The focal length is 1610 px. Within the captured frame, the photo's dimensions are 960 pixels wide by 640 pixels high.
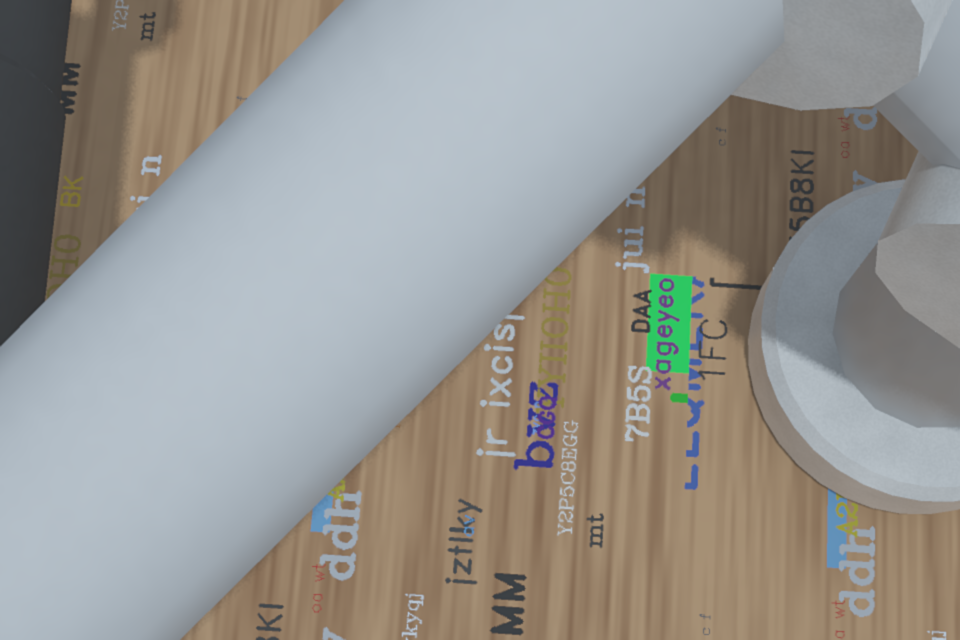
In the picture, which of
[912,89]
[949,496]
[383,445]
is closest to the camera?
[912,89]

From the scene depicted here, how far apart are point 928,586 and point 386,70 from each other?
1.100 feet

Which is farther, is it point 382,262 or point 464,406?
point 464,406

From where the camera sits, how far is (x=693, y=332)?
56.2 cm

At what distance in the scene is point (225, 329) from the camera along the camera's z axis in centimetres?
27.8

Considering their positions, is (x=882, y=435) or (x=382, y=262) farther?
(x=882, y=435)

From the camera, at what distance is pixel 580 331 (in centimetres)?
56.2

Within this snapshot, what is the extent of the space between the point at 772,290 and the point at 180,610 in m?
0.29

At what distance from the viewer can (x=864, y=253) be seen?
0.53m

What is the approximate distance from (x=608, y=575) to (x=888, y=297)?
0.14m

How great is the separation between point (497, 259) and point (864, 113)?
13.09 inches

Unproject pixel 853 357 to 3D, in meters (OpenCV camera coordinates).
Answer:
(0.117, 0.012, 0.508)

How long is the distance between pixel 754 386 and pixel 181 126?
224 mm

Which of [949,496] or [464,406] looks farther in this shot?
[464,406]

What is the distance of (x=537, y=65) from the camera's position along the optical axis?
276mm

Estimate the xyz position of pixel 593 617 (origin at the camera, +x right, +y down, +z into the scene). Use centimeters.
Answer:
(3.8, 9.9, 53.6)

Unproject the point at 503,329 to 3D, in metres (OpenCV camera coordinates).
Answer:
(0.008, 0.003, 0.562)

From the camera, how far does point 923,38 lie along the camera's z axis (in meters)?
0.28

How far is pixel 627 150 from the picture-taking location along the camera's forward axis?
0.29 meters

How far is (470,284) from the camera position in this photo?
11.28 inches

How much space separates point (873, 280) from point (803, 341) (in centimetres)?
5.7

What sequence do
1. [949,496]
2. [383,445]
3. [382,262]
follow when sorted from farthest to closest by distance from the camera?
1. [383,445]
2. [949,496]
3. [382,262]

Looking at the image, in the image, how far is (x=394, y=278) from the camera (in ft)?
0.92
